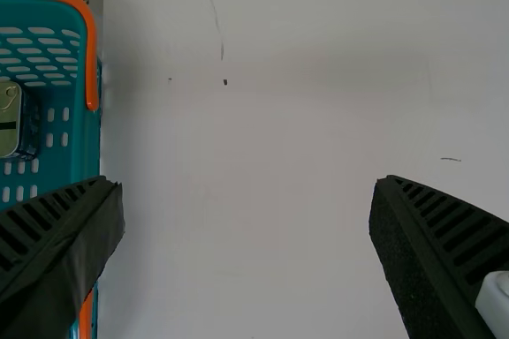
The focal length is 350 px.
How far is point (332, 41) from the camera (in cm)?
38.8
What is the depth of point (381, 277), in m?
0.344
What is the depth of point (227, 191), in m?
0.348
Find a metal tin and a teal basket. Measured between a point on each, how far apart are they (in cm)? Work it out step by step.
Metal tin: pixel (14, 116), depth ≈ 43.2 cm
Teal basket: pixel (37, 36), depth ≈ 37.4 cm
Gap in the image plane ≈ 10.6 cm
Depth gap = 43.2 − 37.4 = 5.8 cm
Total distance = √(gap in the image plane² + depth gap²) = √(10.6² + 5.8²) = 12.1 cm
